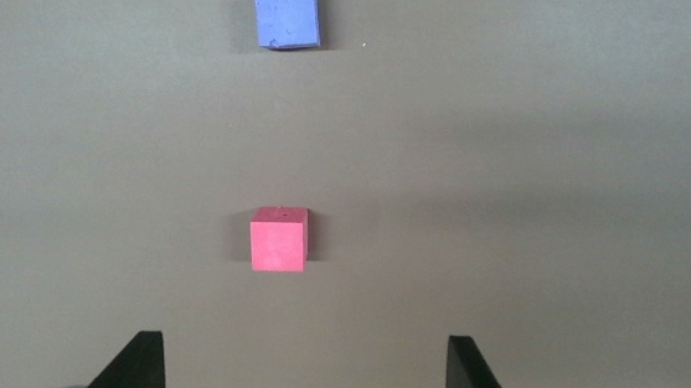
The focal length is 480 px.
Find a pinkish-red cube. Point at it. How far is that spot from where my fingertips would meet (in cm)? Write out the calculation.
Where the fingertips would meet: at (306, 363), depth ≈ 16.4 cm
Pinkish-red cube: at (278, 239), depth ≈ 54.4 cm
Ahead = object depth − fingertip depth = 54.4 − 16.4 = 38.0 cm
Right of the fingertips ≈ -5.5 cm
Down from the fingertips ≈ 0.4 cm
Total distance = √(ahead² + right² + down²) = √(38.0² + (-5.5)² + 0.4²) = 38.4 cm
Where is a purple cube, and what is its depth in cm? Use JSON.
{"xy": [288, 15], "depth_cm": 49.0}
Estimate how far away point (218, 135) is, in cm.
57.8
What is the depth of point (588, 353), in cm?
63.1
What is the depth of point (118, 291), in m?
0.63
